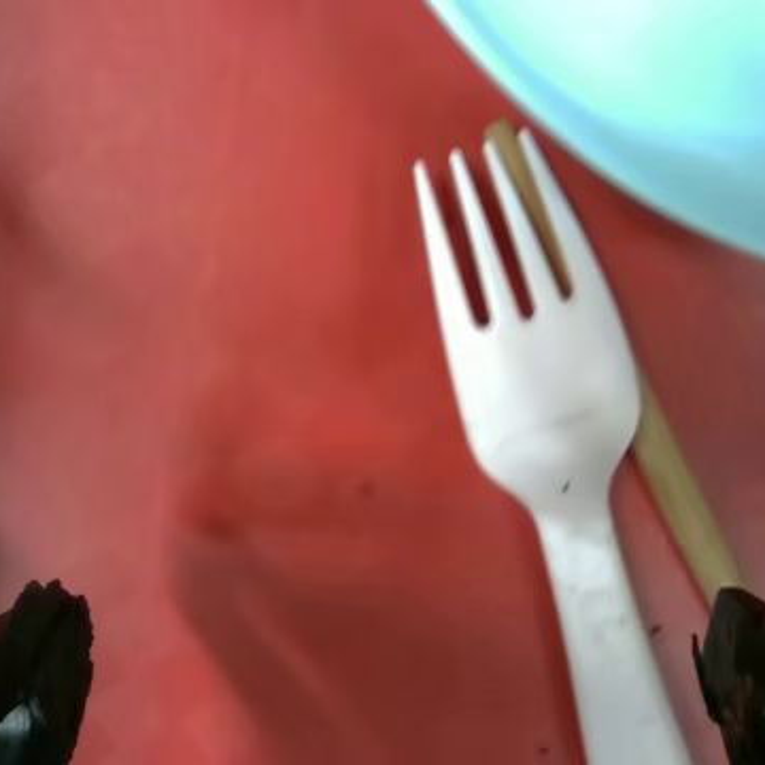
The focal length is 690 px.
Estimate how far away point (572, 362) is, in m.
0.108
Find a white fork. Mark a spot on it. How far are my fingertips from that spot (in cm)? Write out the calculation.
Where the fingertips would meet: pixel (392, 628), depth ≈ 9.5 cm
White fork: pixel (540, 368), depth ≈ 10.7 cm
Forward = object depth - fingertip depth = 10.7 - 9.5 = 1.2 cm
Right of the fingertips ≈ 2.3 cm
Down from the fingertips ≈ -3.6 cm
Straight-line distance = sqrt(forward^2 + right^2 + down^2) = sqrt(1.2^2 + 2.3^2 + (-3.6)^2) = 4.4 cm
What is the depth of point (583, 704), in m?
0.126
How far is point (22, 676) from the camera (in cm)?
8.0
